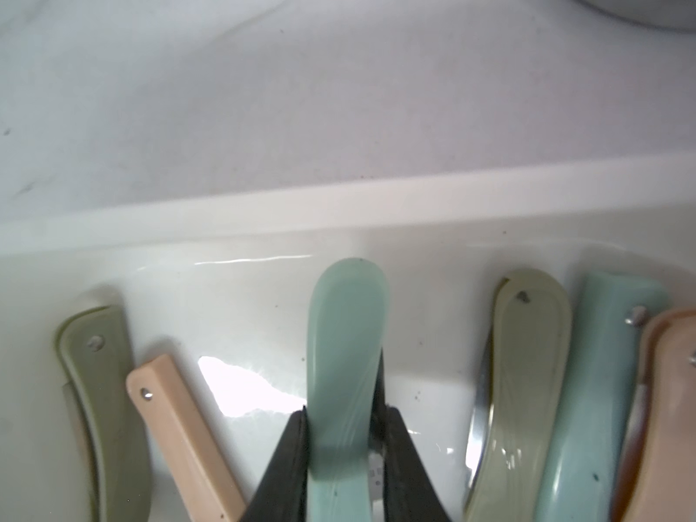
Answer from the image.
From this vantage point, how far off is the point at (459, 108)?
Around 9.4 centimetres.
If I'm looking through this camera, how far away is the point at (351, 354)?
Around 7.9 centimetres.
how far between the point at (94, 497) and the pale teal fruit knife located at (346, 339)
Around 12.7 centimetres.
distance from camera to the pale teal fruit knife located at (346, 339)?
Around 7.9 centimetres.
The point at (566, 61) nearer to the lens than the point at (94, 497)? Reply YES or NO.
YES.
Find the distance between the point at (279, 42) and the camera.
Around 9.7 centimetres.
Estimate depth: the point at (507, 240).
Around 9.8 centimetres.
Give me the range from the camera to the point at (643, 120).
Around 8.8 centimetres.
